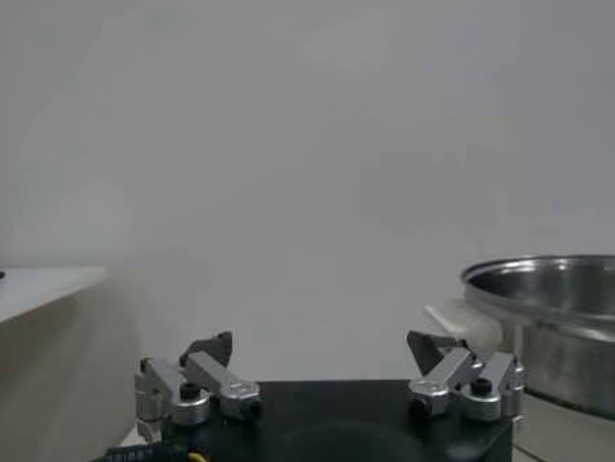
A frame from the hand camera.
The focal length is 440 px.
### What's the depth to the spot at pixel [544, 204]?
677 mm

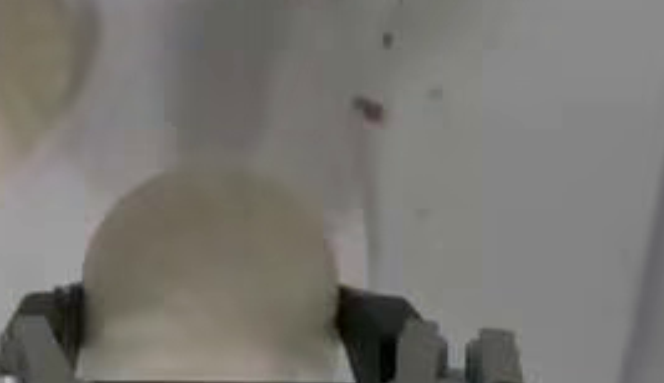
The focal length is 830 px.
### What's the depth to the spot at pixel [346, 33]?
330 mm

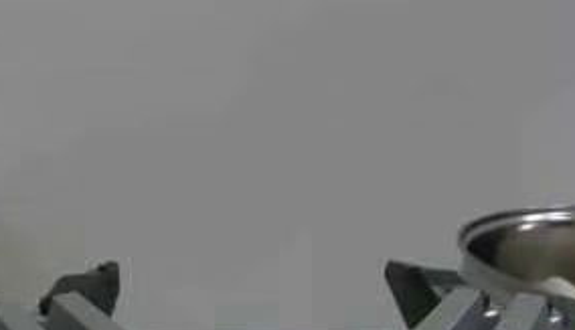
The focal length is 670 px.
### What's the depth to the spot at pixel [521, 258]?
538 mm

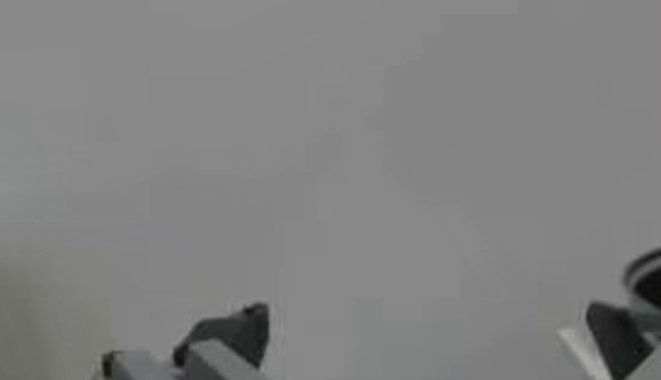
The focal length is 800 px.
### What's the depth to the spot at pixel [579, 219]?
682 mm

